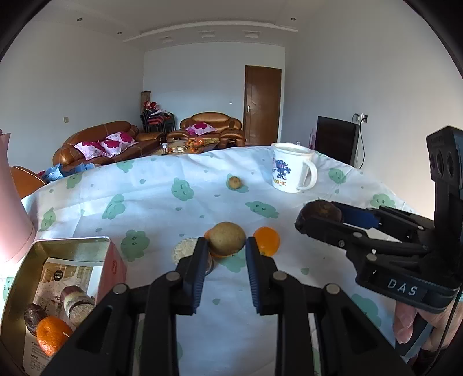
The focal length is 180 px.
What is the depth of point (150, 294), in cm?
6.3
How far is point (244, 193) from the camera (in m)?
0.367
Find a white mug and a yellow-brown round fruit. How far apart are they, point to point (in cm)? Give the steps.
White mug: pixel (293, 163), depth ≈ 34.2 cm
Yellow-brown round fruit: pixel (227, 238), depth ≈ 11.8 cm
Offset in the image plane ≈ 16.8 cm
Depth offset = 34.2 - 11.8 = 22.4 cm
Total distance = √(offset in the image plane² + depth offset²) = √(16.8² + 22.4²) = 28.0 cm
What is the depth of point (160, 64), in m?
3.303
